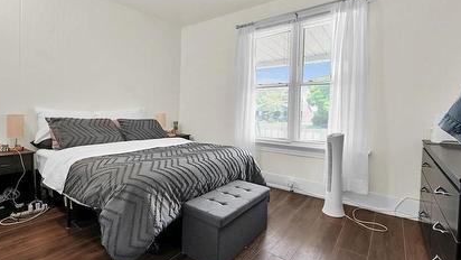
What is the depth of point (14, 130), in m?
2.309
